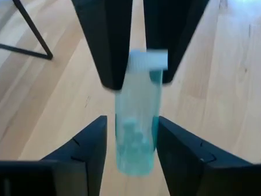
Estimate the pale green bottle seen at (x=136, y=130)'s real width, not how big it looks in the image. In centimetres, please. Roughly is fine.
2 cm
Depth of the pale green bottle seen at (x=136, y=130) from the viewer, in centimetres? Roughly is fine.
9 cm
